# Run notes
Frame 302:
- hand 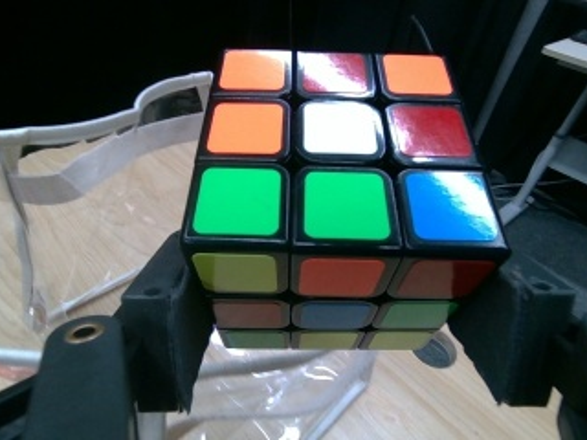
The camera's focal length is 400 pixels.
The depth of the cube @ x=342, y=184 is 0.08 m.
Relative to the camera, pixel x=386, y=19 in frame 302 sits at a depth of 1.36 m.
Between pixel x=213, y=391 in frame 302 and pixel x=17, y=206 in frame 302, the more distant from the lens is pixel x=213, y=391 in frame 302.
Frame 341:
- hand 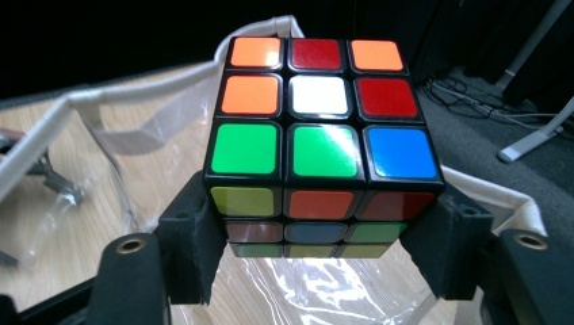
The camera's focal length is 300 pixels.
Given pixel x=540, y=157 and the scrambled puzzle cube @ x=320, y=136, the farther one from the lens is pixel x=540, y=157.
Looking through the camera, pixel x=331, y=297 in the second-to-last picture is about 0.08 m away.
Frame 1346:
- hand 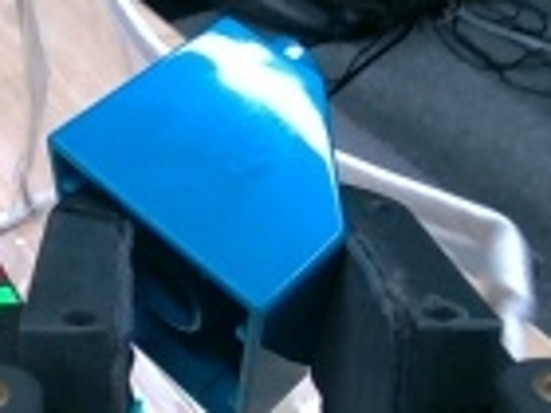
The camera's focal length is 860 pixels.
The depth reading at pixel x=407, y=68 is 1.79 m.
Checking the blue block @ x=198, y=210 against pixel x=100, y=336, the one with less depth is pixel x=100, y=336.
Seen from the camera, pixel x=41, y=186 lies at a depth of 0.42 m.
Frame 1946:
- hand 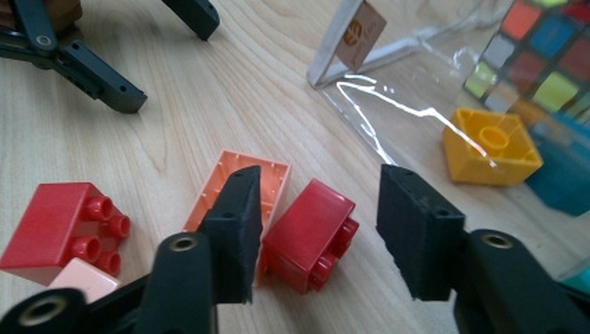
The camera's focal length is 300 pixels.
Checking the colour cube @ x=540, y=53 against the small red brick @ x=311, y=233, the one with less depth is the small red brick.
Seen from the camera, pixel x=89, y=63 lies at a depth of 0.15 m.
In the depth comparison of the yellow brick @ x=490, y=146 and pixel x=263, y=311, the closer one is pixel x=263, y=311.
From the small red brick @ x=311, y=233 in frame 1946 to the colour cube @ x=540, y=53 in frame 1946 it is 0.14 m.
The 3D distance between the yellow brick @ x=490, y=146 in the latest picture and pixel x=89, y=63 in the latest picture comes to 0.20 m.
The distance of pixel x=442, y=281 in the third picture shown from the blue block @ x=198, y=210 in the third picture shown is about 0.03 m.
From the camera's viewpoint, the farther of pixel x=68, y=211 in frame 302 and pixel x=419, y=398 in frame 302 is pixel x=68, y=211 in frame 302.
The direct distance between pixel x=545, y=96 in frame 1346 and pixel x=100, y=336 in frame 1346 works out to 1.86 m.
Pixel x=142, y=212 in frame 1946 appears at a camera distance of 0.14 m.
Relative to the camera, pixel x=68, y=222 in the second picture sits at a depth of 0.33 m.
